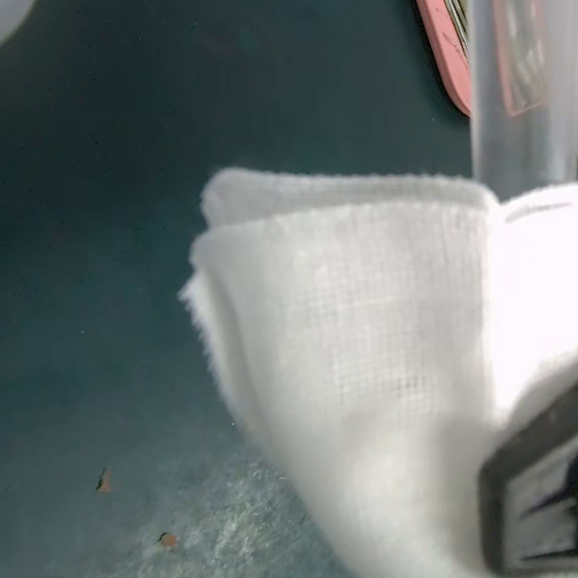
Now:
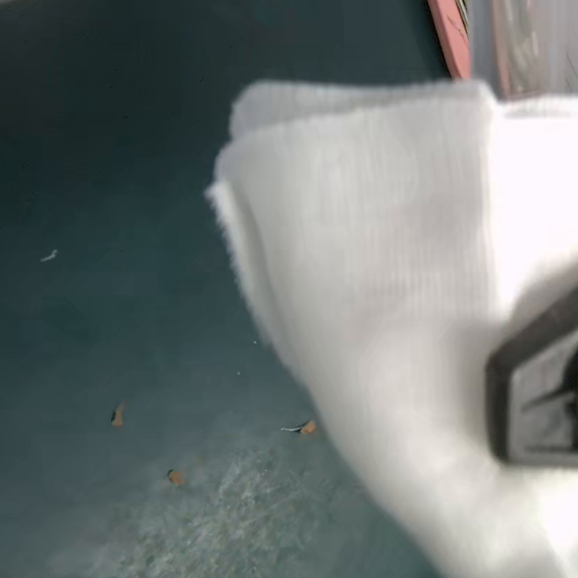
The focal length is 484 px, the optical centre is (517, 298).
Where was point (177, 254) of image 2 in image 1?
[163, 305]
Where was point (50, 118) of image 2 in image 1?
[23, 173]
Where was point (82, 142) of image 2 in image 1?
[58, 195]
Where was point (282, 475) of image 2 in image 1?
[280, 526]
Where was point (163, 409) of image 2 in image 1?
[152, 470]
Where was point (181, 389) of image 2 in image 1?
[171, 447]
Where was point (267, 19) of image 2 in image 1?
[252, 49]
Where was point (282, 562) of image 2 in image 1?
out of view
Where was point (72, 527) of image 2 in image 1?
out of view
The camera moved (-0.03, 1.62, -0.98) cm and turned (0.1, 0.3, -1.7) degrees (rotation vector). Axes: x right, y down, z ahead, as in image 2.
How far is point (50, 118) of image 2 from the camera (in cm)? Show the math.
In image 1: (23, 173)
Lens distortion: small, but non-square pixels can throw off triangulation
Estimated depth ≈ 17.5 cm
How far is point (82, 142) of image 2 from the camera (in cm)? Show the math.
In image 1: (58, 195)
Lens distortion: small, but non-square pixels can throw off triangulation
Estimated depth ≈ 18.3 cm
